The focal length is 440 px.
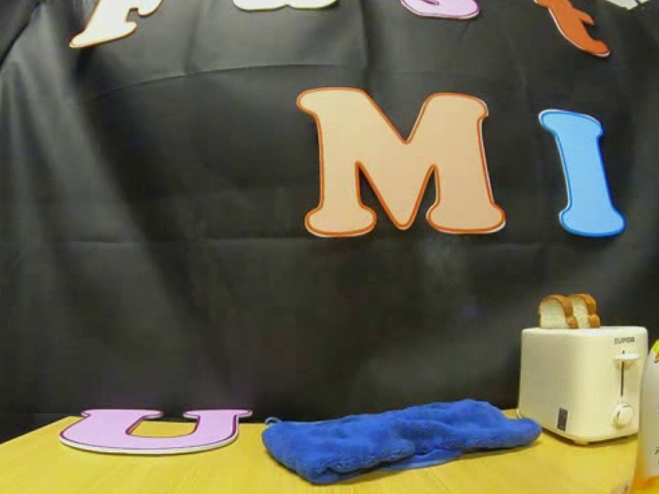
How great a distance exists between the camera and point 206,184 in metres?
0.727

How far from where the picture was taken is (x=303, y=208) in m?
0.730

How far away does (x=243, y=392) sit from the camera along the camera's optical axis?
27.22 inches

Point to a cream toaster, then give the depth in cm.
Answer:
(584, 381), 43.5 cm

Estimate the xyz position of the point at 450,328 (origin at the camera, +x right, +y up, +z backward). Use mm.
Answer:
(212, -153, -712)

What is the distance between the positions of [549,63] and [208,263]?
0.904 metres

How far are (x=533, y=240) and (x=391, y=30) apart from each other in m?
0.582

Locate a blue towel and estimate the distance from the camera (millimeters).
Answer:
(399, 436), 430 millimeters

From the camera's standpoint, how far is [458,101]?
79.2 cm

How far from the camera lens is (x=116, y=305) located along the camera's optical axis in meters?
0.667

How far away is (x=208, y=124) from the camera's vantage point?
74.5cm

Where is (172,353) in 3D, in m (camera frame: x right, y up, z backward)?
(-0.269, -0.202, -0.678)

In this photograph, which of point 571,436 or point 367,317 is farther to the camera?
point 367,317

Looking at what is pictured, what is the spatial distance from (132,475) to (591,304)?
2.080ft

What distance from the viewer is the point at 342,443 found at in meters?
0.404

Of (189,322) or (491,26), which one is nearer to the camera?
(189,322)

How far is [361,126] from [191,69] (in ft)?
1.199

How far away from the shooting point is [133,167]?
718 millimetres

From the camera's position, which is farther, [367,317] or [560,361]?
[367,317]
